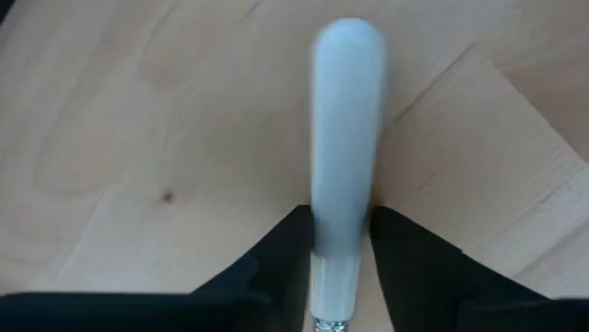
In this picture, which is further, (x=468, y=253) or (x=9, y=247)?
(x=9, y=247)

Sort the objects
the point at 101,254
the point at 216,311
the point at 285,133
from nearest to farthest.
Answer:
the point at 216,311
the point at 285,133
the point at 101,254

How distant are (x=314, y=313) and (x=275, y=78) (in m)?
0.07

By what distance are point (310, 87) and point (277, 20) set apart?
0.79 inches

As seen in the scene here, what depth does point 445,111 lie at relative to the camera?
0.322ft

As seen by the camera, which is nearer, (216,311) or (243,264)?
(216,311)

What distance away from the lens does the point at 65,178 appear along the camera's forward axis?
122 mm

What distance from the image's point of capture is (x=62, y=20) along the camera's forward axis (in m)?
0.11

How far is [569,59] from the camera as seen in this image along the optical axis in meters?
0.09

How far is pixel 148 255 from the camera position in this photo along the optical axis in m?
0.13

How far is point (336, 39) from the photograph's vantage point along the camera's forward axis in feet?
0.29

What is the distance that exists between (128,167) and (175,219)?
0.87 inches

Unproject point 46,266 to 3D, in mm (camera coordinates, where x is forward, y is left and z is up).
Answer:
(133, 88, -36)

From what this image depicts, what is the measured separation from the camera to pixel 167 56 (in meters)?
0.10

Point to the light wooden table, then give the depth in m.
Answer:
[136,118], 0.112 m

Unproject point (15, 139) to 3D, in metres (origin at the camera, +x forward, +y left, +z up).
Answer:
(0.120, 0.090, 0.008)

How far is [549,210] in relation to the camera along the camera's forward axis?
0.10 metres

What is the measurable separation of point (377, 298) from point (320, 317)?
0.75 inches

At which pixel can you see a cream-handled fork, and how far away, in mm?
[345,142], 95 mm
